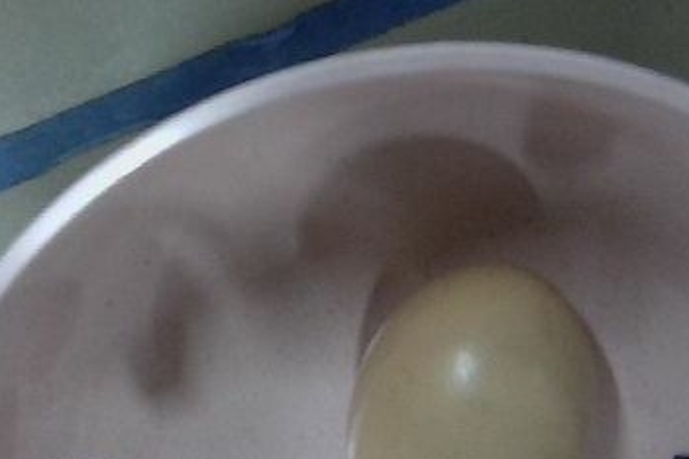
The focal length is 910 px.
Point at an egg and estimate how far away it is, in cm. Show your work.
Location: (476, 383)
Endpoints: (352, 402), (587, 434)
Size in the image = √((587 - 352)² + (434 - 402)²) = 237 px
Actual size ≈ 4.2 cm
Distance = focal length × actual size / size in the image = 910 × 4.2 / 237 = 16.1 cm
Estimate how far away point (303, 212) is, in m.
0.172
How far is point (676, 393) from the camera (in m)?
0.170
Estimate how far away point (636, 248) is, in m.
0.165
